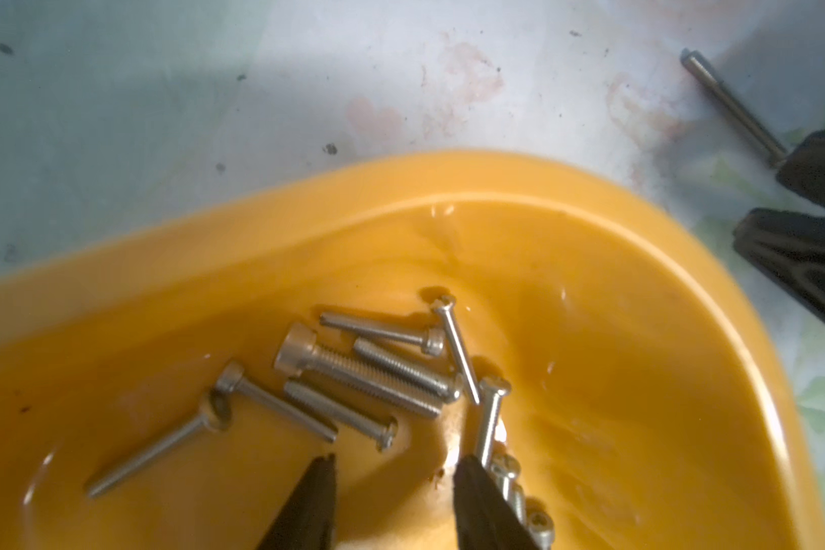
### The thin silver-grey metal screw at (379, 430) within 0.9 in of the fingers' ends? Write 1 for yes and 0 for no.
1

